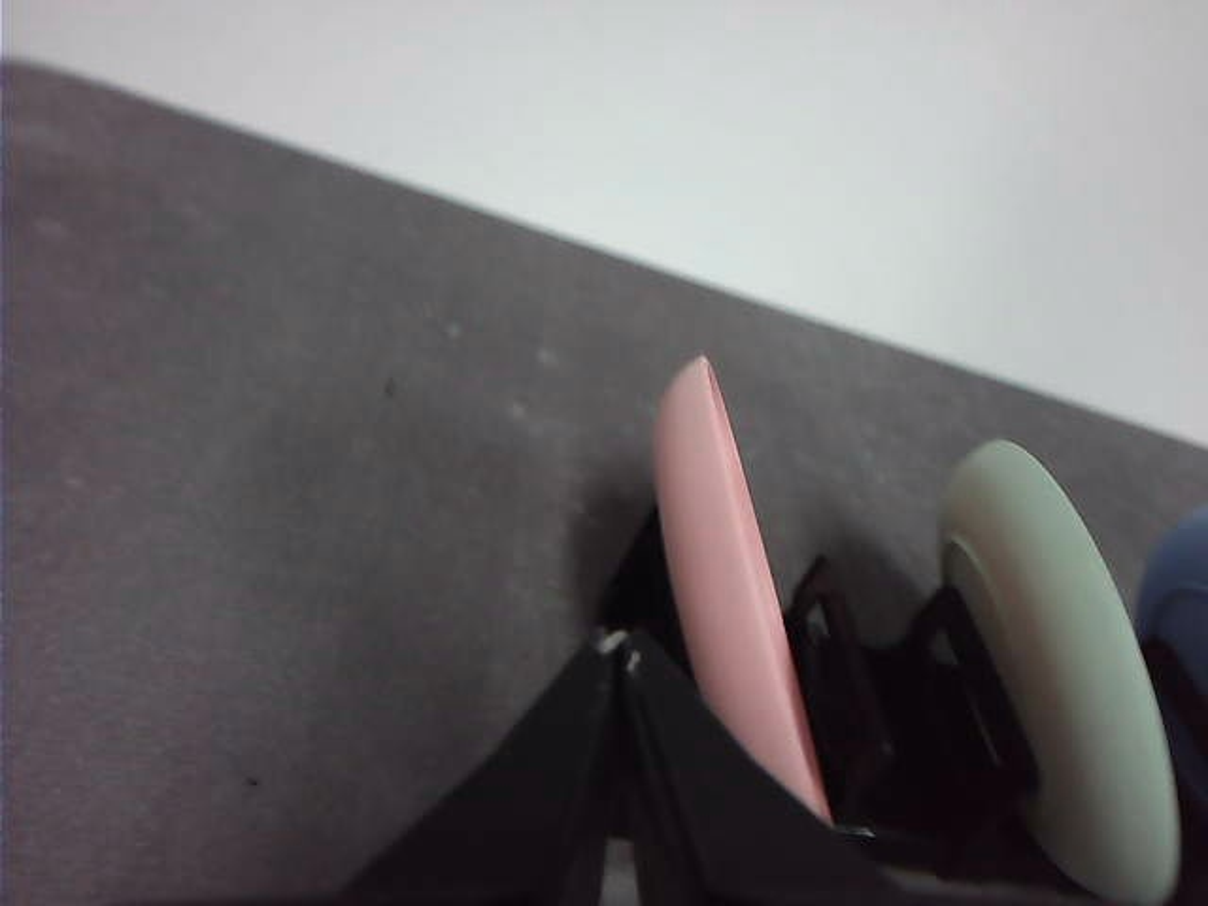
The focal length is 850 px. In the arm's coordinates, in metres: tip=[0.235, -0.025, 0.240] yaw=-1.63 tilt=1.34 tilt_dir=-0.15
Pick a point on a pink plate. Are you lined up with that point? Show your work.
Pink plate: pixel (727, 587)
Spot straight below the gripper: below the picture
Gap right in the picture: about 0.058 m
Gap up in the picture: about 0.103 m
Picture right, in the arm's axes = (cos(yaw), sin(yaw)) = (cos(-1.63), sin(-1.63)) = (-0.059, -0.998)
Picture up, in the arm's axes = (-sin(yaw), cos(yaw)) = (0.998, -0.059)
Move = gap right * picture right + gap up * picture up = 0.058 * (-0.059, -0.998) + 0.103 * (0.998, -0.059) = (0.099, -0.064) m
Goal = tip + move = (0.235, -0.025) + (0.099, -0.064) = (0.334, -0.089) m
Length of the move = sqrt(0.099^2 + (-0.064)^2) = 0.118 m
Lined up (within 0.02 m)? 0.118 >= 0.02, so no
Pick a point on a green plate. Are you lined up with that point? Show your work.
Green plate: pixel (1067, 661)
Spot straight below the gripper: below the picture
Gap right in the picture: about 0.194 m
Gap up in the picture: about 0.123 m
Picture right, in the arm's axes = (cos(yaw), sin(yaw)) = (cos(-1.63), sin(-1.63)) = (-0.059, -0.998)
Picture up, in the arm's axes = (-sin(yaw), cos(yaw)) = (0.998, -0.059)
Move = gap right * picture right + gap up * picture up = 0.194 * (-0.059, -0.998) + 0.123 * (0.998, -0.059) = (0.111, -0.201) m
Goal = tip + move = (0.235, -0.025) + (0.111, -0.201) = (0.346, -0.226) m
Length of the move = sqrt(0.111^2 + (-0.201)^2) = 0.230 m
Lined up (within 0.02 m)? 0.230 >= 0.02, so no
